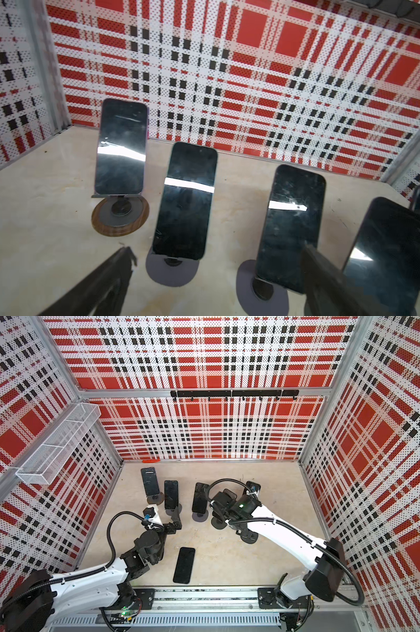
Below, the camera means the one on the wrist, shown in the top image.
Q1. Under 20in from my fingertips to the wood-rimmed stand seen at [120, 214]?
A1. Yep

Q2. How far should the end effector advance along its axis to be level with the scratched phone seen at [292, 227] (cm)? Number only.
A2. 11.1

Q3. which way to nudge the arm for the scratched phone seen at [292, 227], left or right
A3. right

